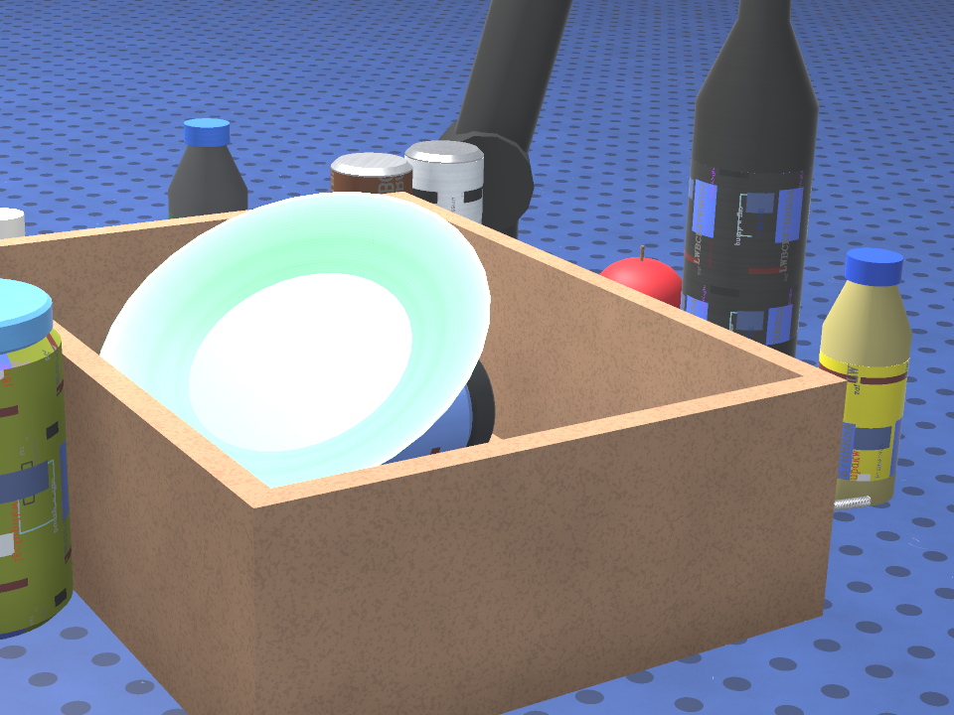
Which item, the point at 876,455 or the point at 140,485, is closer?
the point at 140,485

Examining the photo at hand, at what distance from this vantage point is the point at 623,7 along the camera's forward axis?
2840mm

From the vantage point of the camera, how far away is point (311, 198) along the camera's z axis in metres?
0.996

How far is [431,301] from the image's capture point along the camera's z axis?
0.937m

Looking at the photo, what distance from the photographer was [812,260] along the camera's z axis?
1.454m

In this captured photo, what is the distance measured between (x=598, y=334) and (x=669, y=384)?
6.2 cm

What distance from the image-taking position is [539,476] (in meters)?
0.731

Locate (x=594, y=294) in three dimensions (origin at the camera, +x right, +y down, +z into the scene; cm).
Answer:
(6.3, -3.4, 94.9)

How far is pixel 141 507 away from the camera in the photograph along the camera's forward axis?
0.760 m

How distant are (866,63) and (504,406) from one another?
1.510m

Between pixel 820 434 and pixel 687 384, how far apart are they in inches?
3.76

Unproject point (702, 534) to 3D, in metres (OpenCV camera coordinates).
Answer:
(0.100, 0.079, 0.793)

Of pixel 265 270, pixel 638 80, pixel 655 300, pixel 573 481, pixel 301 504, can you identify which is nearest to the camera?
pixel 301 504

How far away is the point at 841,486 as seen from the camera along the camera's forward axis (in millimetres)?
979

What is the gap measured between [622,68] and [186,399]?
4.788ft

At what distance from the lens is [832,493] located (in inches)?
32.79

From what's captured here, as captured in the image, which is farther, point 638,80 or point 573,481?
point 638,80
